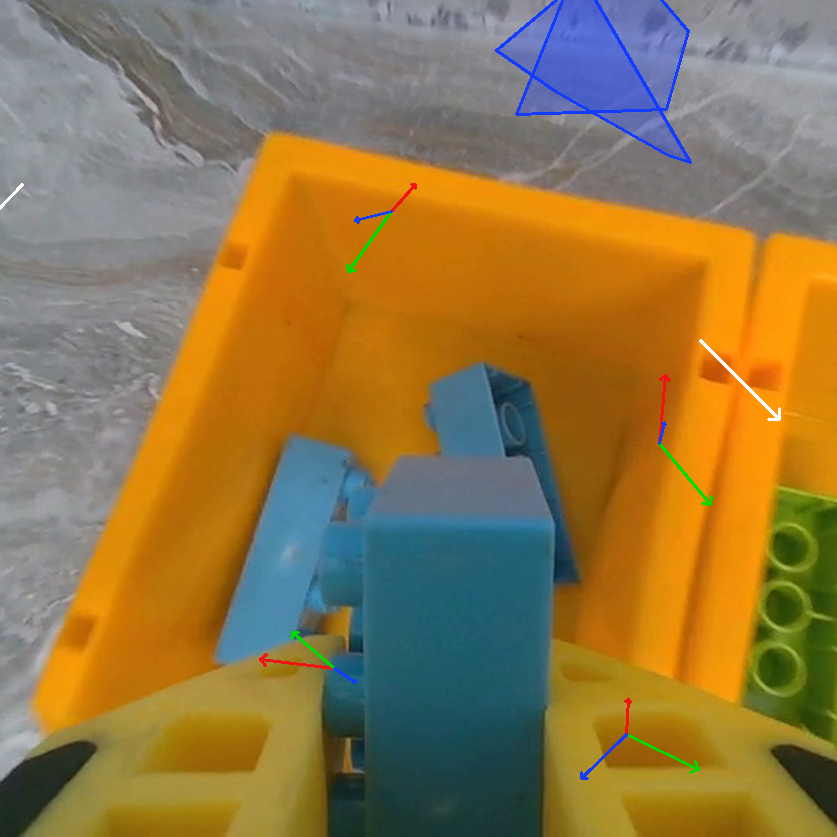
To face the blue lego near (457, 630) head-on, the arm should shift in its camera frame up.
